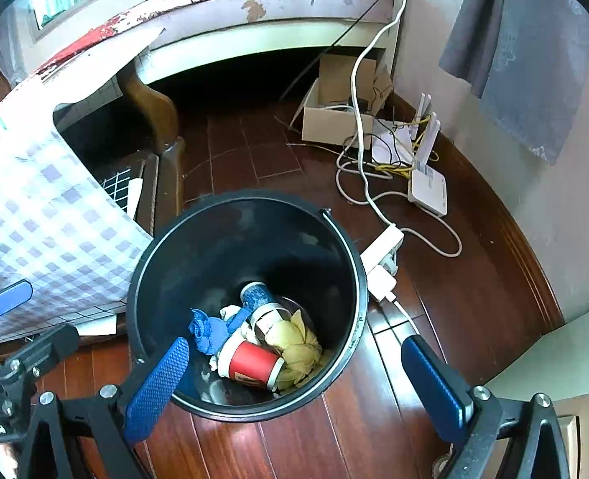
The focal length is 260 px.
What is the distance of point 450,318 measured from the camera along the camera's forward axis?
1.409 feet

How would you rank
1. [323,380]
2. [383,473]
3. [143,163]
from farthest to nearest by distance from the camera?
[143,163], [383,473], [323,380]

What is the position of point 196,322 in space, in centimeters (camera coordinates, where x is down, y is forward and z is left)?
(11.0, 31.5, 13.2)

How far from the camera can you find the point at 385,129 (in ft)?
2.179

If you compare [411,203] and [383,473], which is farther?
[411,203]

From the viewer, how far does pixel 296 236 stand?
0.311 meters

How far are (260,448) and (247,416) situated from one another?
261 mm

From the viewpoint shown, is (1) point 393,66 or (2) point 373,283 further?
(1) point 393,66

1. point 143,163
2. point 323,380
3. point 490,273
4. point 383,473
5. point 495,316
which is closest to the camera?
point 323,380

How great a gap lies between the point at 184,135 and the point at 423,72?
2.683ft

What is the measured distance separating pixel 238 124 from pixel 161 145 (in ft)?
0.991

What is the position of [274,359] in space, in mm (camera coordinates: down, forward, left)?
(159, 315, 27)

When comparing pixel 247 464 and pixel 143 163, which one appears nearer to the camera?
pixel 247 464

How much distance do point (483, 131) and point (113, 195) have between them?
3.170 feet

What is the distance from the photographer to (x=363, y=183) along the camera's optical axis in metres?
0.618

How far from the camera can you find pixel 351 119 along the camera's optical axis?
626mm

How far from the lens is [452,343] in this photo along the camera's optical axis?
402 millimetres

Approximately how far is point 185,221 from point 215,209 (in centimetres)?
3.7

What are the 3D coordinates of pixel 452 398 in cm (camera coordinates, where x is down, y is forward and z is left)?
(4.9, 5.9, -5.1)

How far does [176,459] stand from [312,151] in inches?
31.49

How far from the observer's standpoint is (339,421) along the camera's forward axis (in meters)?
0.342

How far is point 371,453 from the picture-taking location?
1.000ft

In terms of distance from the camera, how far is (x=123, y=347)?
41.6cm
